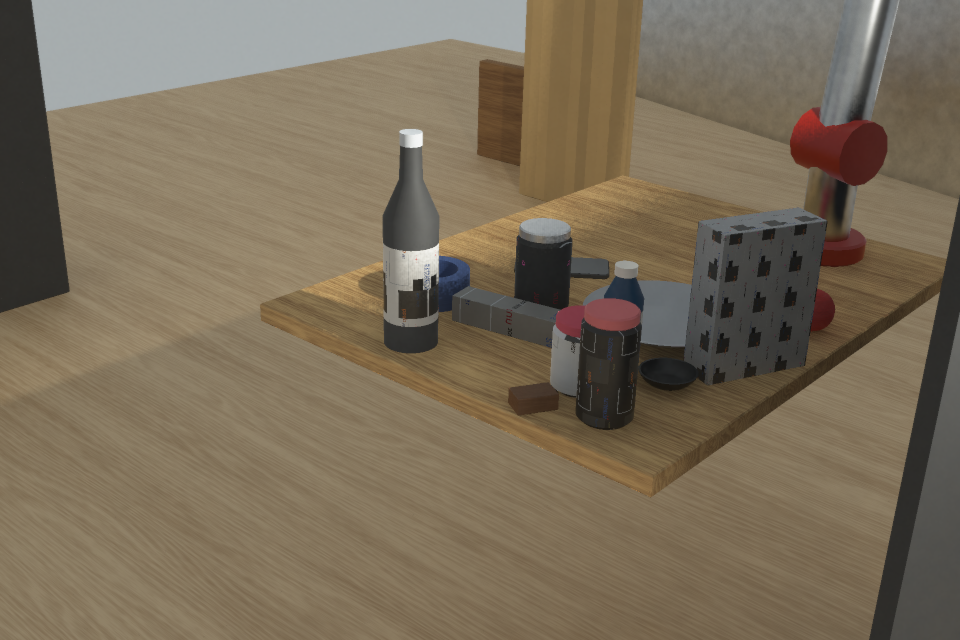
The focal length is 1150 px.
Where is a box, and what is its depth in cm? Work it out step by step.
Position in the image: (753, 293)
Edges: (746, 377), (764, 212)
Span in pixels = √((764 - 746)² + (377 - 212)²) = 166 px
True span ≈ 22.1 cm
Depth = focal length × true span / span in pixels = 1150 × 22.1 / 166 = 153.1 cm
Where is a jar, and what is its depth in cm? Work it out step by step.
Position in the image: (608, 363)
Edges: (603, 429), (613, 299)
Span in pixels = √((613 - 603)² + (429 - 299)²) = 130 px
True span ≈ 15.8 cm
Depth = focal length × true span / span in pixels = 1150 × 15.8 / 130 = 139.8 cm
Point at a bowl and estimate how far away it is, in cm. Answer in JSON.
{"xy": [668, 373], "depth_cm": 153.1}
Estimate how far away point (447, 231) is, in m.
4.240
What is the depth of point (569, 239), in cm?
168.3
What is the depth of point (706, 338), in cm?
149.6
